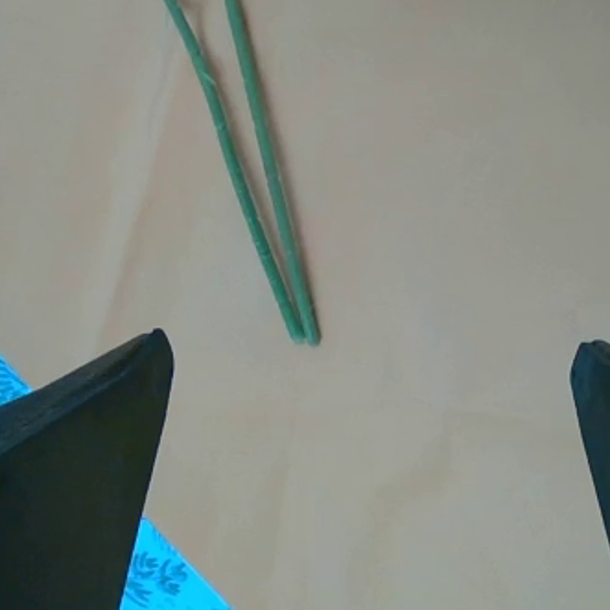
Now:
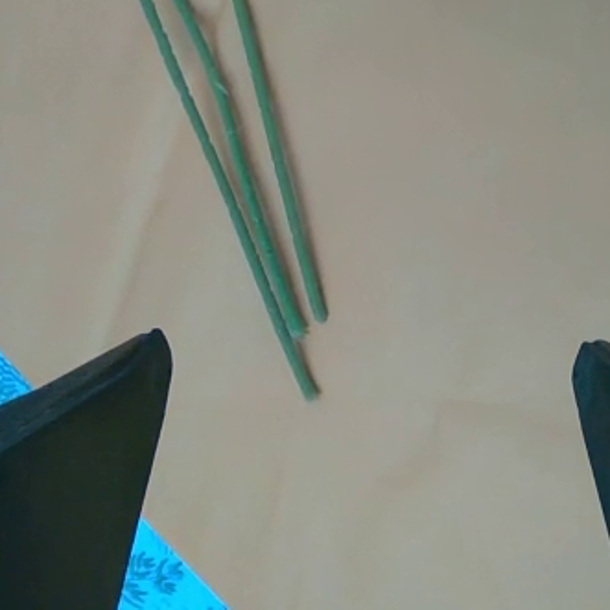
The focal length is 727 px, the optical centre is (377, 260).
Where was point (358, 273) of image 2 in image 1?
[358, 276]
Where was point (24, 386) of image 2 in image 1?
[19, 383]
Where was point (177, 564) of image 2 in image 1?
[181, 565]
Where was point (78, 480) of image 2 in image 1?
on the gripper
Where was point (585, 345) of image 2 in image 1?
on the gripper
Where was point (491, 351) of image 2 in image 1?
[499, 360]
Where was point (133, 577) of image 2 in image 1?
[136, 576]
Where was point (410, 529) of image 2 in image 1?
[415, 539]
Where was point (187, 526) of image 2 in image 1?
[188, 527]
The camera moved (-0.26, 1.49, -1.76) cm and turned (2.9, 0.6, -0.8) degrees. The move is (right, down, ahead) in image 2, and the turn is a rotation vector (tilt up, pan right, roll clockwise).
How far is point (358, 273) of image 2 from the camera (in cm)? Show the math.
Same point in image 1: (358, 276)
Lens distortion: small
With the camera's turn undone = (358, 276) rotated by (-2.9, -0.6, 0.8) degrees = (350, 313)
Disparity in y = 313 - 273 = 40 px
Pixels from centre = 313 - 260 = 53 px
Depth = (focal length * move down - pixels from centre * move ahead) / disparity = (727 * 1.49 - 53 * (-1.76)) / 40 = (1083.23 - (-93.28)) / 40 = 1176.51 / 40 = 29.4 cm
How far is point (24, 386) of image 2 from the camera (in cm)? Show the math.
Same point in image 1: (19, 383)
Lens distortion: small
With the camera's turn undone = (19, 383) rotated by (-2.9, -0.6, 0.8) degrees = (4, 417)
Disparity in y = 417 - 386 = 31 px
Pixels from centre = 417 - 260 = 157 px
Depth = (focal length * move down - pixels from centre * move ahead) / disparity = (727 * 1.49 - 157 * (-1.76)) / 31 = (1083.23 - (-276.32)) / 31 = 1359.55 / 31 = 43.9 cm
